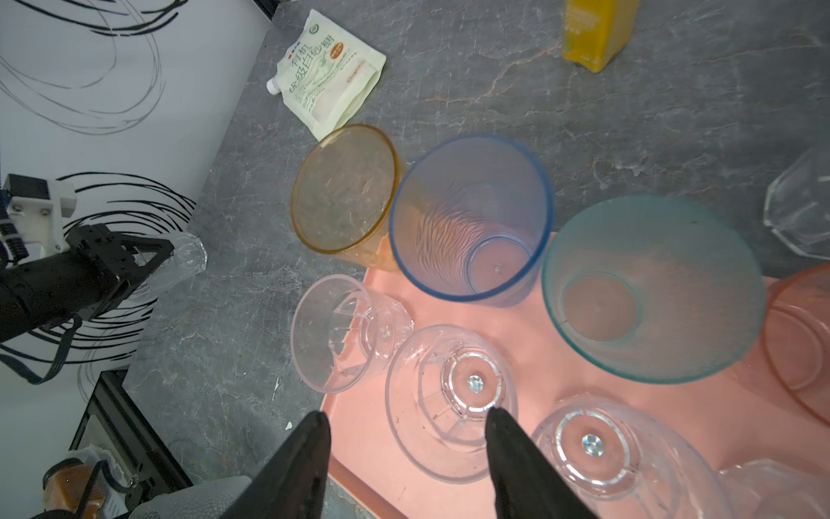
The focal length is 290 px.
How far past the fingertips, in the pointing direction, is the yellow bottle, in mm?

221 mm

How much farther forward along the gripper's axis is the salmon-pink tray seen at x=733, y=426 than the fingertips, in mm?

56 mm

Which direction and how far sideways to align the fingertips with the yellow bottle, in mm?

156 mm to the right

Does the salmon-pink tray appear on the left or right relative to the tool tip?

Right

by how far is the yellow bottle above or below the gripper axis in the wrist cam image
I need it in mm.

139 mm up

